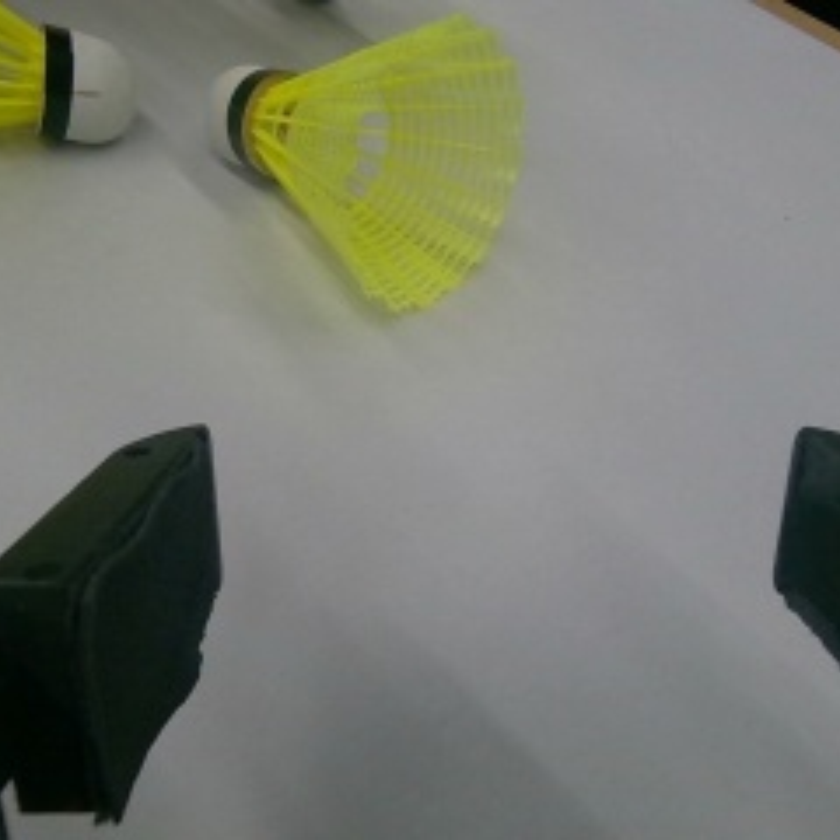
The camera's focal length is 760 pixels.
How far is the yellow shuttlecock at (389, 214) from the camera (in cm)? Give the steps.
Physical size ~ 5.9 cm
Edges: (353, 55), (410, 304)
Apparent size = sqrt((410 - 353)**2 + (304 - 55)**2) = 255 px
Distance from the camera = focal length * physical size / apparent size = 760 * 5.9 / 255 = 17.6 cm
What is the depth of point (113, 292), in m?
0.173
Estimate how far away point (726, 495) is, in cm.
17.3
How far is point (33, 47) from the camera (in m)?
0.184
